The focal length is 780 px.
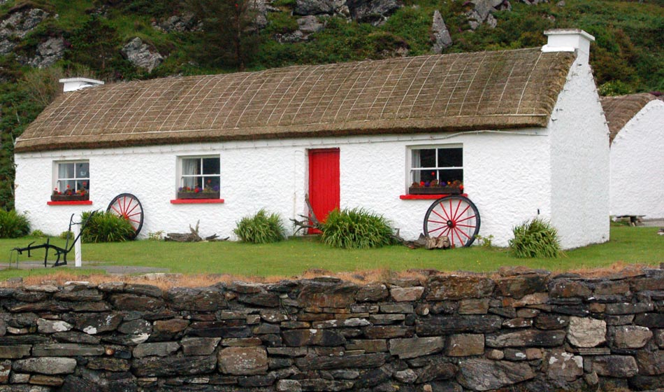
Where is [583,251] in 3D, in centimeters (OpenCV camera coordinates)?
(521, 115, 1608)

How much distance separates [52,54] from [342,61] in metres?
15.3

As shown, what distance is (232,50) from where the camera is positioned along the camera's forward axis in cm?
4012

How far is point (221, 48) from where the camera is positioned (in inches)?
1571

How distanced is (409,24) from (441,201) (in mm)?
30139

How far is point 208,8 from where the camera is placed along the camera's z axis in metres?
40.3

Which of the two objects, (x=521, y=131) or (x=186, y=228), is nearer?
(x=521, y=131)

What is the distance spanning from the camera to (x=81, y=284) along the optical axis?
929 cm

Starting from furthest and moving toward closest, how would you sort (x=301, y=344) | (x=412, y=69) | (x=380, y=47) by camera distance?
(x=380, y=47) > (x=412, y=69) > (x=301, y=344)

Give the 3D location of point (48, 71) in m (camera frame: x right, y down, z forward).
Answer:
(-12.60, -5.51, 34.56)

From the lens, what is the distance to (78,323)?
30.4 ft

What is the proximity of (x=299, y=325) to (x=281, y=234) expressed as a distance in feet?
29.2

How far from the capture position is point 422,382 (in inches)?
378

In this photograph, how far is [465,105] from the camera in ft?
55.3

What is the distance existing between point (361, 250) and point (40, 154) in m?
10.6

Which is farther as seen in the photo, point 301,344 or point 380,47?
point 380,47

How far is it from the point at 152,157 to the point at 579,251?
10.7m

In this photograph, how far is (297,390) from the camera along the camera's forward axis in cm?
937

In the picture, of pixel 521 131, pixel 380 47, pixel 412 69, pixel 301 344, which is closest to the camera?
pixel 301 344

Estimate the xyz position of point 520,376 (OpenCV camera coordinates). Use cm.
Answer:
(234, 224, 965)

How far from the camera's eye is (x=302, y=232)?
18.4m

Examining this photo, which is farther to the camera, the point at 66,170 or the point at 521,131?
the point at 66,170

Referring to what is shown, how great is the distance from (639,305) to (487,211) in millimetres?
6738
